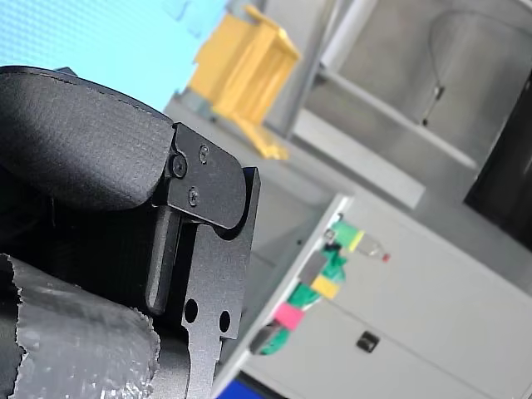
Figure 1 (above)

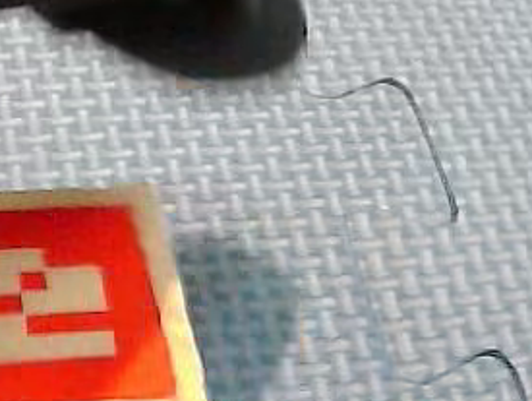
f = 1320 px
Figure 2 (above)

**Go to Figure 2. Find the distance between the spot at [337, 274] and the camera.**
0.206 meters

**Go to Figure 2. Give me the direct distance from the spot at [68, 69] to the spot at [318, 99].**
0.045 meters

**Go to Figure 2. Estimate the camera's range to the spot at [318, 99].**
0.233 meters

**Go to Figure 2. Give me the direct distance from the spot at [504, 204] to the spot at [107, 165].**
0.069 meters

